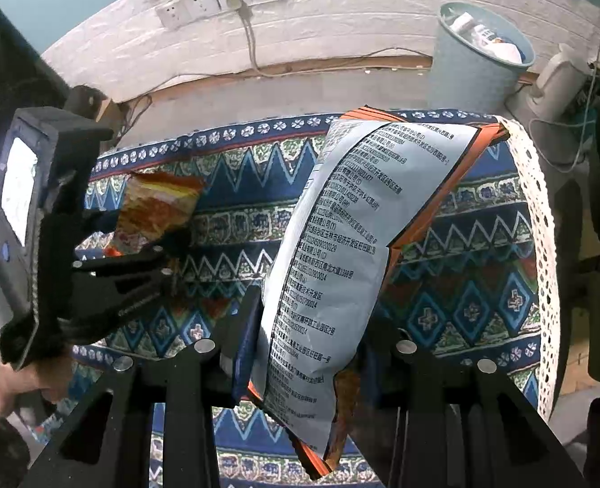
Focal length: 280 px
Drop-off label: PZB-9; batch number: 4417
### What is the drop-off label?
PZB-9

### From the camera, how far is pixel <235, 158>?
8.3 in.

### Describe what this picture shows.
A black gripper holds a snack bag with printed text on its back above a blue patterned cloth, with a smaller orange packet near another black device on the left and a bin in the background.

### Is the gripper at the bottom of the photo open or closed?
It is closed around a bag.

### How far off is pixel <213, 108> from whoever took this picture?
27.8 in.

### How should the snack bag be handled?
Gently, without crushing it.

